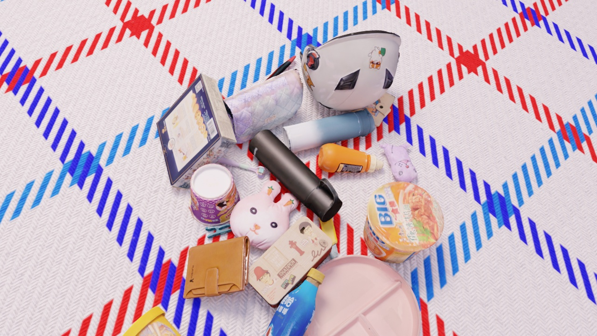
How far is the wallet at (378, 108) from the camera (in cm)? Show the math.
Edge pixels: (370, 114), (394, 97)
Real size across the view ≈ 7.5 cm
Size in pixels = √((394 - 370)² + (114 - 97)²) = 29 px
Focal length ≈ 430 px
Distance from the camera = focal length × real size / size in pixels = 430 × 7.5 / 29 = 111.2 cm
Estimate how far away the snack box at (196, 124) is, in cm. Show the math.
Edge pixels: (205, 75), (174, 186)
Real size across the view ≈ 25.0 cm
Size in pixels = √((205 - 174)² + (186 - 75)²) = 115 px
Distance from the camera = focal length × real size / size in pixels = 430 × 25.0 / 115 = 93.5 cm
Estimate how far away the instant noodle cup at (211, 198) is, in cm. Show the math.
Edge pixels: (214, 163), (214, 225)
Real size across the view ≈ 12.8 cm
Size in pixels = 225 - 163 = 62 px
Distance from the camera = focal length × real size / size in pixels = 430 × 12.8 / 62 = 88.8 cm
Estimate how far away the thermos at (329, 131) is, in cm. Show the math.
Edge pixels: (287, 140), (373, 118)
Real size across the view ≈ 21.0 cm
Size in pixels = √((373 - 287)² + (140 - 118)²) = 89 px
Distance from the camera = focal length × real size / size in pixels = 430 × 21.0 / 89 = 101.5 cm
